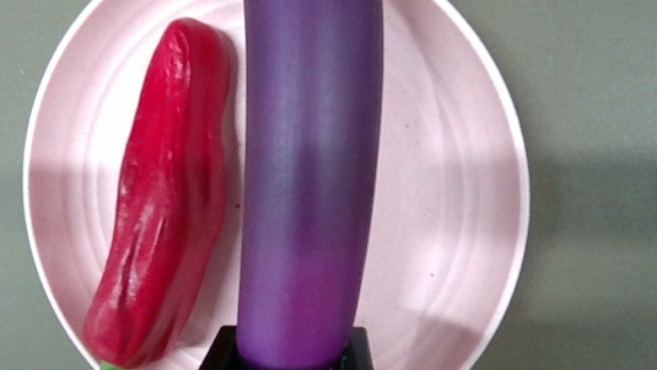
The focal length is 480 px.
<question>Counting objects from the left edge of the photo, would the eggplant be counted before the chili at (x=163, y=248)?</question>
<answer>No.</answer>
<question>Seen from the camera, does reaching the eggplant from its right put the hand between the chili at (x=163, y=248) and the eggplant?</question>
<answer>No.</answer>
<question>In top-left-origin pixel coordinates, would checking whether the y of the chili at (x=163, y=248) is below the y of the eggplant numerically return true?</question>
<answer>No.</answer>
